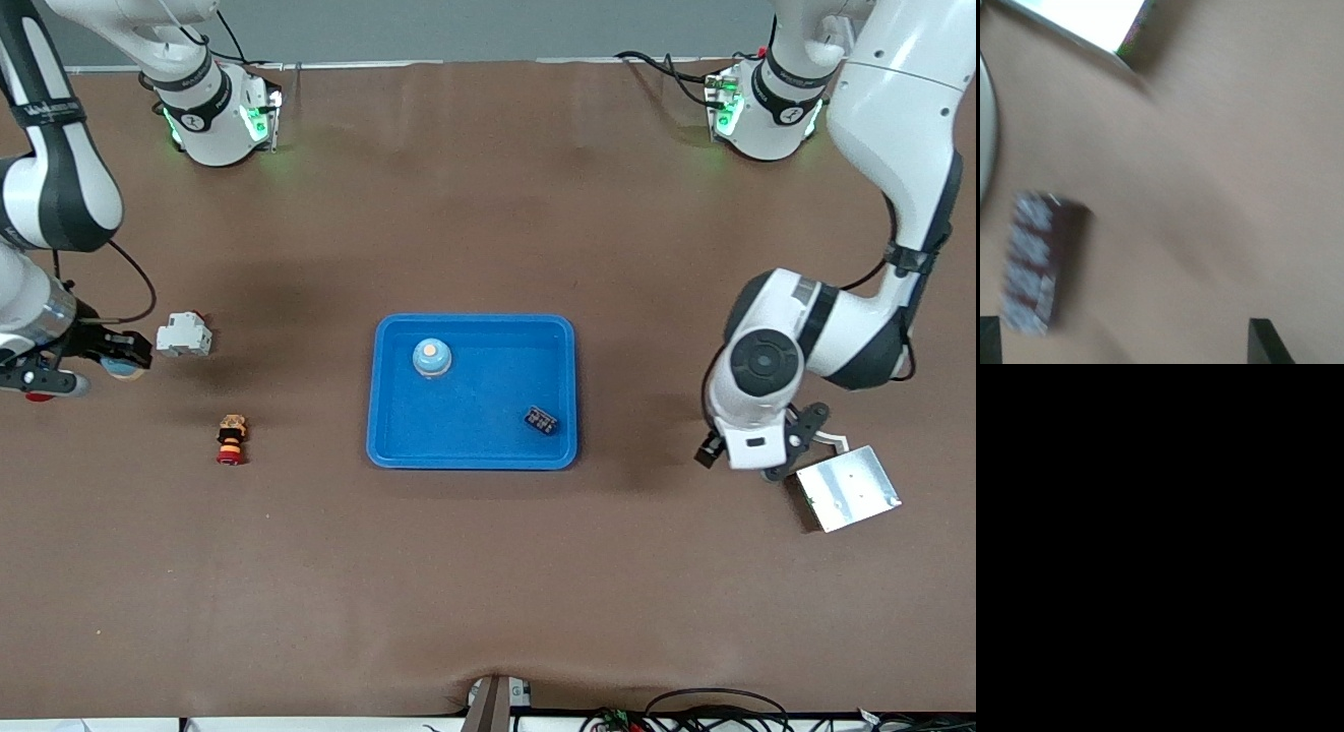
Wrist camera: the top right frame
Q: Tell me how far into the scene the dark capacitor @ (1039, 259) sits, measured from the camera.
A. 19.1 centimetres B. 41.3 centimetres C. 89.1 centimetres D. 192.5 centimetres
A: A
